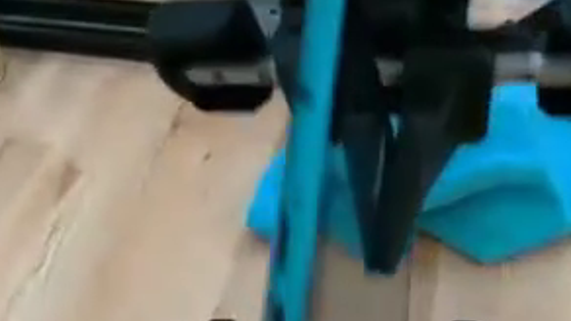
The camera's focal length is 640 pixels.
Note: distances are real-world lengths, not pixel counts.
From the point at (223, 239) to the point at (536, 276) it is 21.2 cm.
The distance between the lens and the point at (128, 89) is 57.9 cm.
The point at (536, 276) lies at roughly 40.6 cm from the camera.
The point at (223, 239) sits 44.2 cm from the camera.
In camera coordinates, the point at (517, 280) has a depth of 40.4 cm.
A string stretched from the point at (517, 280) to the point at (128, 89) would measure 36.8 cm.
